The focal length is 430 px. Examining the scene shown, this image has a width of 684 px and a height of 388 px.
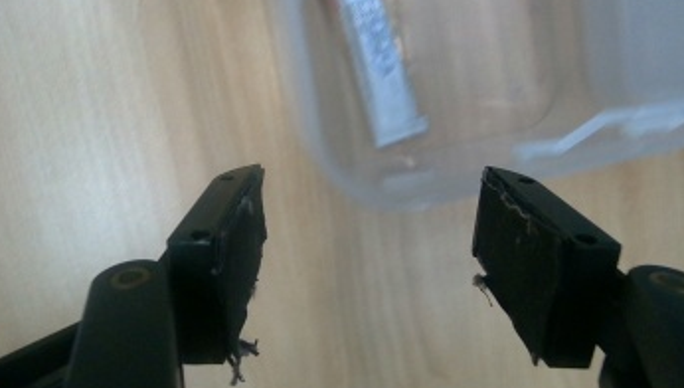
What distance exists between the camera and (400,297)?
10.96 inches

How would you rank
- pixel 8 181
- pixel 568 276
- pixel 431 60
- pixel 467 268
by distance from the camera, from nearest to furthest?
1. pixel 568 276
2. pixel 8 181
3. pixel 431 60
4. pixel 467 268

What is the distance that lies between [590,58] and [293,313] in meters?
0.254

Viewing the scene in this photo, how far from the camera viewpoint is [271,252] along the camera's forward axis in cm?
25.4

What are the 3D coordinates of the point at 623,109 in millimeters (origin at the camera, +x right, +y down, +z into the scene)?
(193, -58, 298)

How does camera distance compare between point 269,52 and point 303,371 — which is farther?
point 303,371

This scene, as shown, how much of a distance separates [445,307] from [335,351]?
78mm

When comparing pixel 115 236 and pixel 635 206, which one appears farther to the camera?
pixel 635 206

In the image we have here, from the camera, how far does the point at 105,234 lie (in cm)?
23.0

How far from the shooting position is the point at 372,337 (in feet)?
0.912

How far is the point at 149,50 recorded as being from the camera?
222 mm

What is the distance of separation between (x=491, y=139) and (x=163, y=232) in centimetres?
20.7

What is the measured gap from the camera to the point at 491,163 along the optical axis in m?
0.280

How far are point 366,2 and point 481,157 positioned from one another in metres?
0.119

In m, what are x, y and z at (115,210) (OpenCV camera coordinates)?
(-0.123, 0.009, 0.229)

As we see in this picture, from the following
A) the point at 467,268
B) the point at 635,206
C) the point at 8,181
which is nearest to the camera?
the point at 8,181

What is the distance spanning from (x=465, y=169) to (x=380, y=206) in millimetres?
61

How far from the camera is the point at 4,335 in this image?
0.737 ft

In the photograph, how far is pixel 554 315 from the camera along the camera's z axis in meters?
0.076

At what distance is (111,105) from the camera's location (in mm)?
221

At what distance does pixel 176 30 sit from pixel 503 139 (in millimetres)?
207

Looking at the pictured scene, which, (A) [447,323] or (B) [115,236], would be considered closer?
(B) [115,236]

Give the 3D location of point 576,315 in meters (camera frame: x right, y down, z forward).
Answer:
(0.040, 0.021, 0.075)
